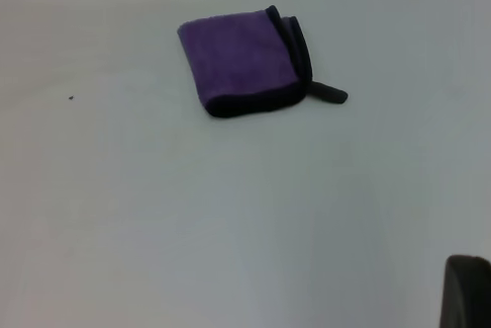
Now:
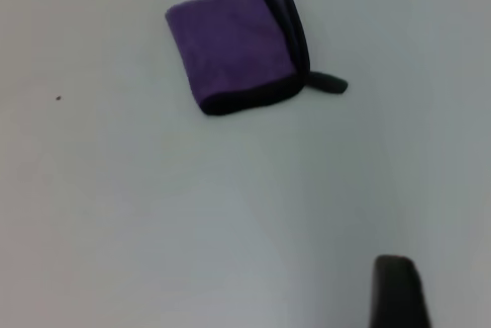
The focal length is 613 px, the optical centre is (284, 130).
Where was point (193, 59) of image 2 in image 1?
[202, 67]
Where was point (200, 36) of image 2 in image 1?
[210, 49]
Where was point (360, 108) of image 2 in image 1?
[359, 117]
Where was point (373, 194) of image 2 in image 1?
[372, 194]
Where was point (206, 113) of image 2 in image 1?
[211, 115]
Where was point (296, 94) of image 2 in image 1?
[299, 102]
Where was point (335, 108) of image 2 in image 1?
[337, 116]
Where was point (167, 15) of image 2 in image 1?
[179, 31]
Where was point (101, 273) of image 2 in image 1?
[97, 259]
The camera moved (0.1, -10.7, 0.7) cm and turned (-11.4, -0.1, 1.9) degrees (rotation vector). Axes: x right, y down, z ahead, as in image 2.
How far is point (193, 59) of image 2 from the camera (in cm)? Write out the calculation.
Same point in image 1: (202, 67)
Lens distortion: small
Without the rotation = (202, 67) rotated by (11.4, 0.1, -1.9) degrees = (196, -58)
Shift in y = -58 - 59 = -117 px
Pixels from centre = -58 - 130 = -188 px
Depth = (focal length · move down - pixels from centre · move ahead) / shift = (613 · (-10.7) - (-188) · 0.7) / (-117) = (-6559.1 - (-131.6)) / (-117) = -6427.5 / (-117) = 54.9 cm
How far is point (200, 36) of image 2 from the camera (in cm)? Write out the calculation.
Same point in image 1: (210, 49)
Lens distortion: small
Without the rotation = (210, 49) rotated by (11.4, 0.1, -1.9) degrees = (203, -77)
Shift in y = -77 - 36 = -113 px
Pixels from centre = -77 - 130 = -207 px
Depth = (focal length · move down - pixels from centre · move ahead) / shift = (613 · (-10.7) - (-207) · 0.7) / (-113) = (-6559.1 - (-144.9)) / (-113) = -6414.2 / (-113) = 56.8 cm
